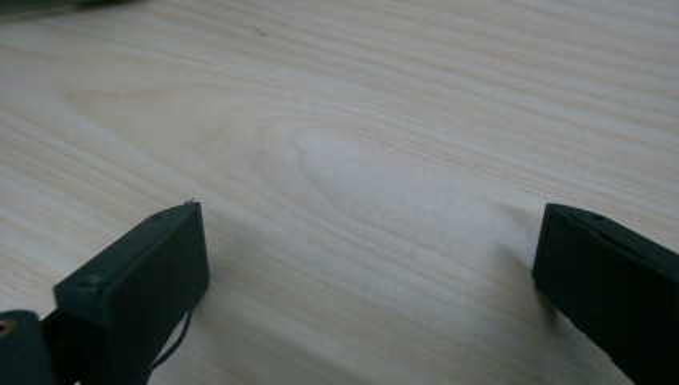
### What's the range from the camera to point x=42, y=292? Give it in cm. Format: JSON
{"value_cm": 9.6}

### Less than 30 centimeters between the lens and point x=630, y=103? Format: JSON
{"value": true}

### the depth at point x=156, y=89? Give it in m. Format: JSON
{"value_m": 0.130}

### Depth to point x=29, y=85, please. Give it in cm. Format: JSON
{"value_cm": 13.2}

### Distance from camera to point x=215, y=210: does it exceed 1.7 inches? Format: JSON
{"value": true}

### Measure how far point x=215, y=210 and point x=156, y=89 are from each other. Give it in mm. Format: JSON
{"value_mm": 59}

